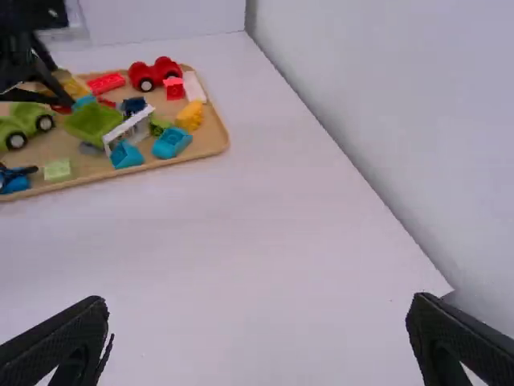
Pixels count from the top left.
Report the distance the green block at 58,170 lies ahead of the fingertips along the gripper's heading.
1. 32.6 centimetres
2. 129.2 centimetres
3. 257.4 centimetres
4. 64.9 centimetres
1

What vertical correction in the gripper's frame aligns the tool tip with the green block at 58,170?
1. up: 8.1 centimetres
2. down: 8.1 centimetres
2

